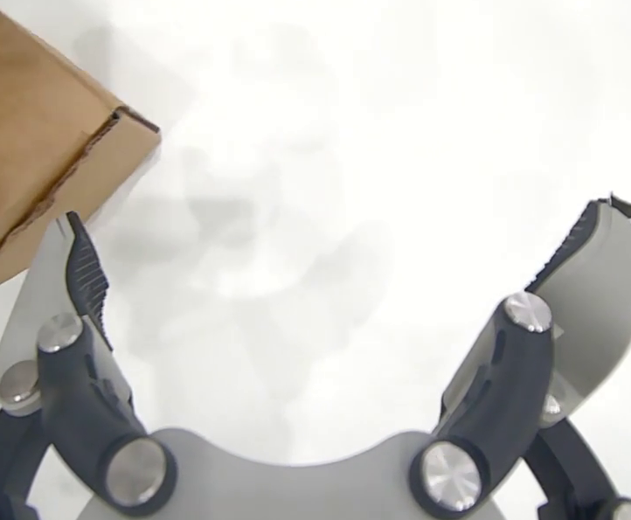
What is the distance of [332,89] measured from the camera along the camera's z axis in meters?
0.220

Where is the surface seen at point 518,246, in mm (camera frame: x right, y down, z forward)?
(126, -7, 266)

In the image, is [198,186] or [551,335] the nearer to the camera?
[551,335]

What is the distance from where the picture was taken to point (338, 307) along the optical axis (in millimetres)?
246

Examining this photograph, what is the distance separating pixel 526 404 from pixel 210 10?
21.7 centimetres

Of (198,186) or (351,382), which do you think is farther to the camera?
(351,382)

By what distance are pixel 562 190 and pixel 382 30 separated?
0.156 metres

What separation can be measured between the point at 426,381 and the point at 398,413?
0.083 feet

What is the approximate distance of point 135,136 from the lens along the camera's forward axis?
0.162m

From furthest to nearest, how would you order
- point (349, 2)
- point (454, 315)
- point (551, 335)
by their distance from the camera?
point (454, 315) → point (349, 2) → point (551, 335)

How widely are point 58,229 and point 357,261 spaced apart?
164 millimetres

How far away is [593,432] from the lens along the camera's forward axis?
1.011 ft

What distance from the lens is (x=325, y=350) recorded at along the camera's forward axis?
0.249 metres

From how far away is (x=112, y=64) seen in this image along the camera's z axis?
19.3 cm

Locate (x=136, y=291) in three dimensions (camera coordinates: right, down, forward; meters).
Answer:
(-0.094, 0.017, 0.219)

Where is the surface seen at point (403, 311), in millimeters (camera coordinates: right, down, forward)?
(49, 31, 256)

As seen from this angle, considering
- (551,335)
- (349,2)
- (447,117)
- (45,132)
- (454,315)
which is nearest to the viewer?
(551,335)

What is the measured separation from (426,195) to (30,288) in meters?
0.203

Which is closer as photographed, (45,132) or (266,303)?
(45,132)

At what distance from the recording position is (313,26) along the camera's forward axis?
0.692ft

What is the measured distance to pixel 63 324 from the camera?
0.082m

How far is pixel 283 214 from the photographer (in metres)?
0.228

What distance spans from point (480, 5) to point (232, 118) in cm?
16.6
